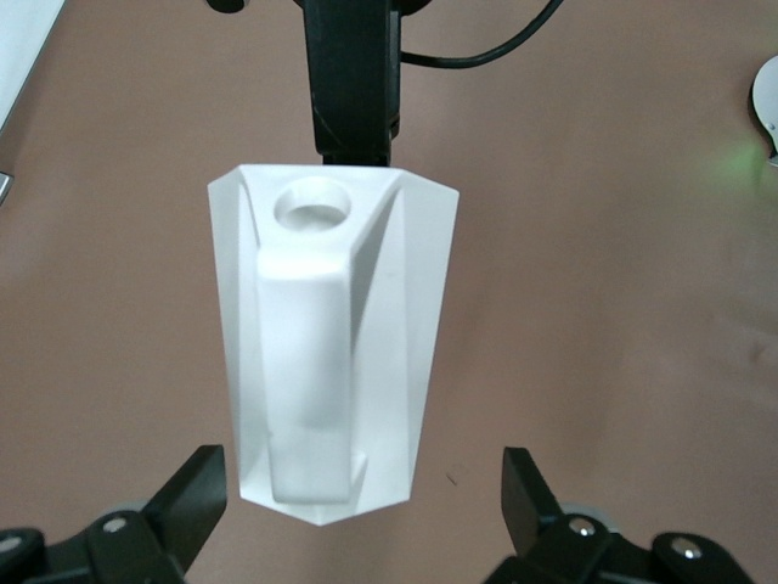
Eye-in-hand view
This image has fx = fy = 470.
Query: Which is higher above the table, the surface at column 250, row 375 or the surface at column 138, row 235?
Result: The surface at column 250, row 375
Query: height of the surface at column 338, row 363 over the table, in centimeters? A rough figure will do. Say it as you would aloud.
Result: Forty-four centimetres
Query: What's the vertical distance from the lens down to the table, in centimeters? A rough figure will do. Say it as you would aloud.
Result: Sixty centimetres
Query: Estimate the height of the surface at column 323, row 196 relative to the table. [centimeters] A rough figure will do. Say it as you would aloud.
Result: Forty-three centimetres
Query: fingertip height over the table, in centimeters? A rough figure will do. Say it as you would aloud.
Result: Forty-three centimetres
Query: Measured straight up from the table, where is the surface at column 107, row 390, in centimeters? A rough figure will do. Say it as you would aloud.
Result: Zero centimetres
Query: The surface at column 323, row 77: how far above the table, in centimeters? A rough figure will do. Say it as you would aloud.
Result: Thirty-nine centimetres
